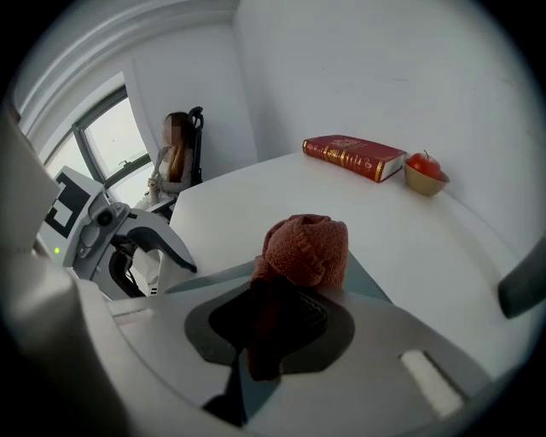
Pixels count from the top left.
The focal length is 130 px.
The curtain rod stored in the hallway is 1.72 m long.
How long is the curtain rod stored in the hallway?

The curtain rod is 1.72 m long.

Say the depth of the point at (276,135). Tell me briefly.

The camera is 85.1 cm from the point at (276,135).

Is the point at (307,160) at less than 70 cm from the camera? Return a boolean.

True

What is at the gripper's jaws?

A bunched-up rust-red cloth is at the gripper's jaws.

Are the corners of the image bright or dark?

The corners of the image are dark.

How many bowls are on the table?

One bowl

